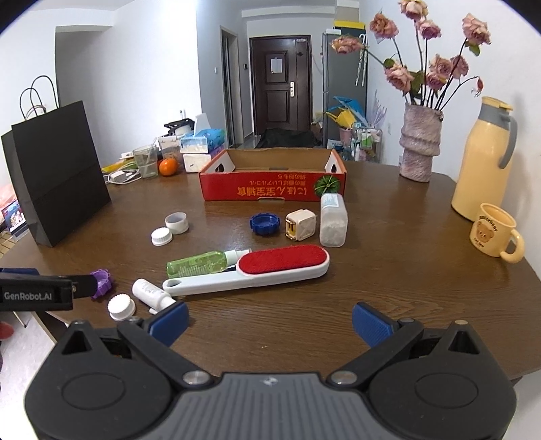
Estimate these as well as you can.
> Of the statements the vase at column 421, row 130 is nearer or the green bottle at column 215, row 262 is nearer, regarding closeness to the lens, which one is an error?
the vase is nearer
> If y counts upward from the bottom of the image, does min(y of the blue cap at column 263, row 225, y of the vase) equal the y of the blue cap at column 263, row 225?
yes
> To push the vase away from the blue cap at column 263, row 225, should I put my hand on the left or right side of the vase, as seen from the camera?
left
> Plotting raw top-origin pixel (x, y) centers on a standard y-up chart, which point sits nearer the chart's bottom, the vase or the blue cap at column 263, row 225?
the vase
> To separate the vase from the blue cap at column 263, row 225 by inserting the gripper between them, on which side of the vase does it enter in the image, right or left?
left
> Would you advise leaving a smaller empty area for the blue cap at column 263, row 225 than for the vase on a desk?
yes
